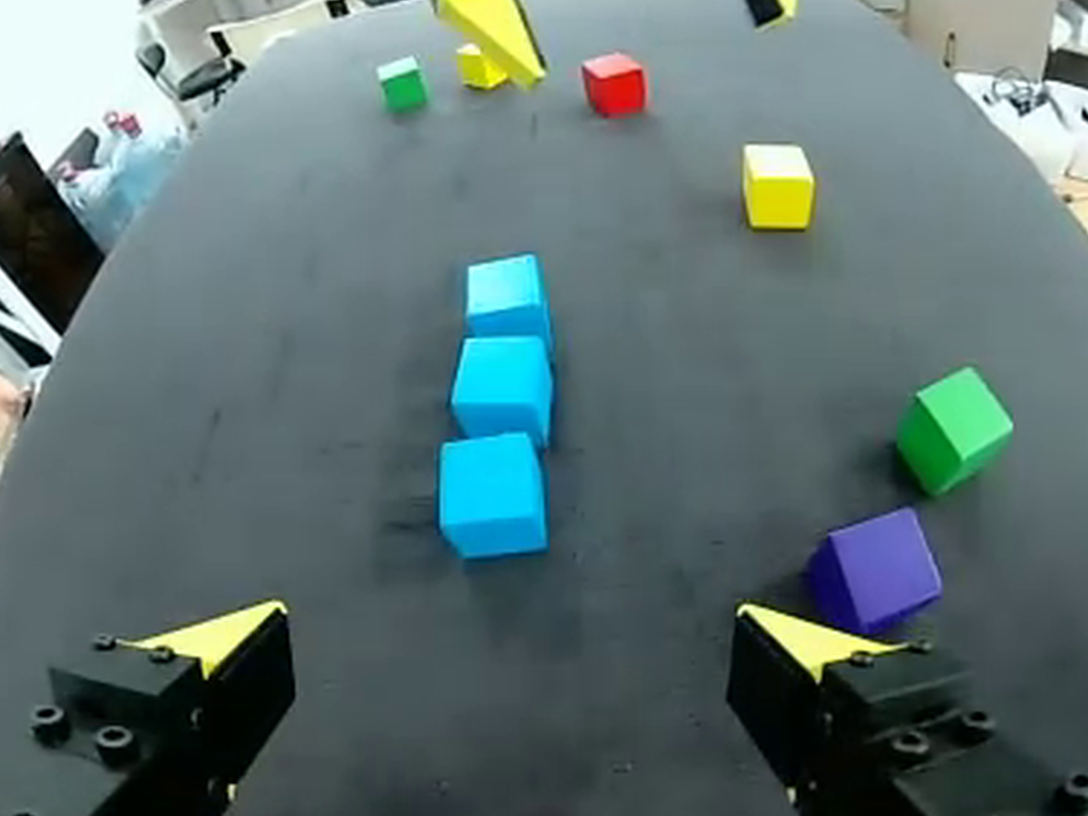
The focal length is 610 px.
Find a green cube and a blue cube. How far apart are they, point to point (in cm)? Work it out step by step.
Green cube: at (953, 429), depth ≈ 16.3 cm
Blue cube: at (490, 478), depth ≈ 19.1 cm
Difference across the image ≈ 15.4 cm
Depth difference = 19.1 - 16.3 = 2.8 cm
Total distance = √(difference across the image² + depth difference²) = √(15.4² + 2.8²) = 15.7 cm
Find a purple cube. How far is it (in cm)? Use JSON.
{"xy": [869, 574], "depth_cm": 14.6}
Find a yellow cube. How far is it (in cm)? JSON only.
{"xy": [779, 183], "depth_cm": 25.3}
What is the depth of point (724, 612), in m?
0.178
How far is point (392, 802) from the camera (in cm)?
16.0
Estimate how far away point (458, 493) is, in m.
0.190
